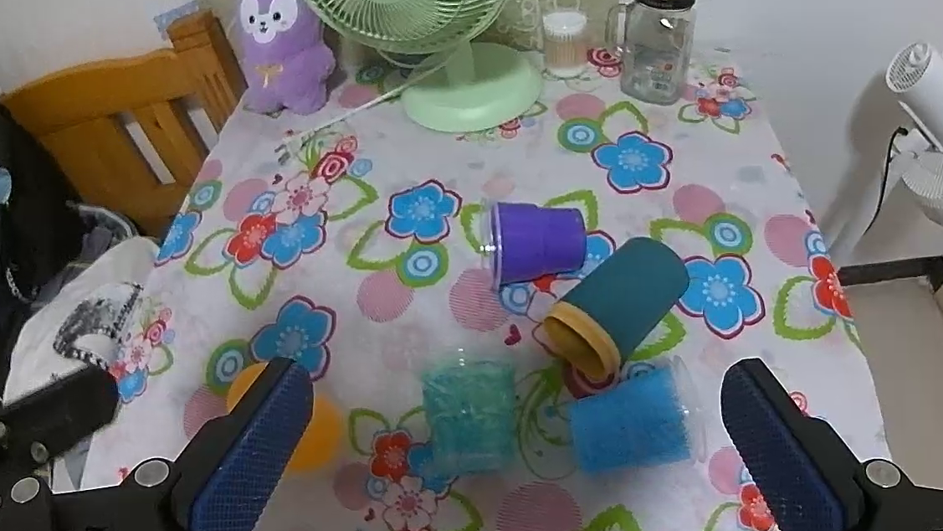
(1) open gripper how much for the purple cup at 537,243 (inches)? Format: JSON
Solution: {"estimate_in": 3.2}
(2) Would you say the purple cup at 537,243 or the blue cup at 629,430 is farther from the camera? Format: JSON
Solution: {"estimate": "purple cup"}
